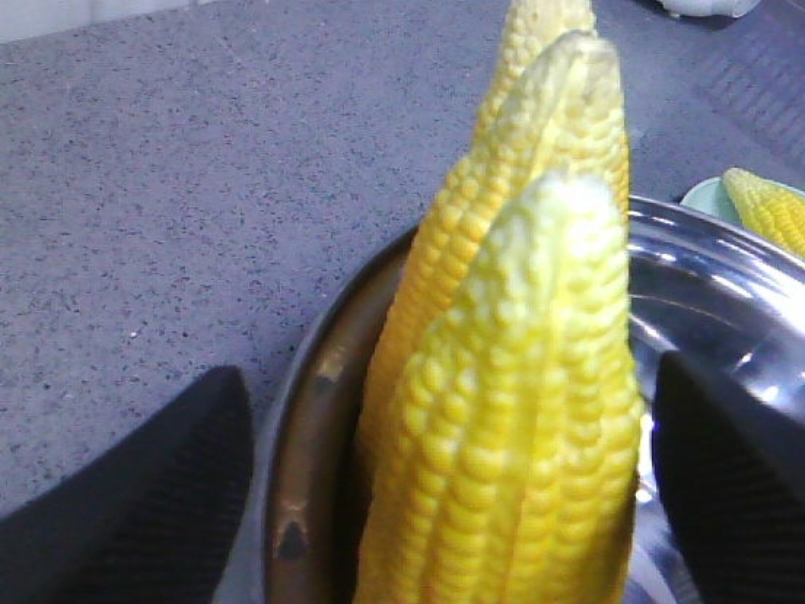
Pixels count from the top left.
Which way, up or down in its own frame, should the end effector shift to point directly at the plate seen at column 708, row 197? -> down
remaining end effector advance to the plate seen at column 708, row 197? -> 36.4 centimeters
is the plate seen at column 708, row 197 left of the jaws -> no
